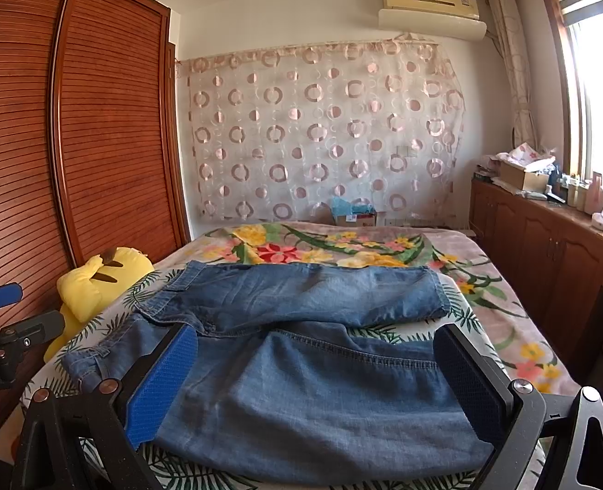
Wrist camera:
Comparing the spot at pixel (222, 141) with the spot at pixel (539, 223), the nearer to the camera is the spot at pixel (539, 223).
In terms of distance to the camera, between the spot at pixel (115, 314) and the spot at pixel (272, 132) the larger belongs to the spot at pixel (272, 132).
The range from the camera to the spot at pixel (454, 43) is 1.74 m.
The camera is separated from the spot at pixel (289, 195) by 2.29 m.
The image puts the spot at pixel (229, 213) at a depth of 2.39 m.
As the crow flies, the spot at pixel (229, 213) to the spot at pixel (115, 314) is 2.09 m.
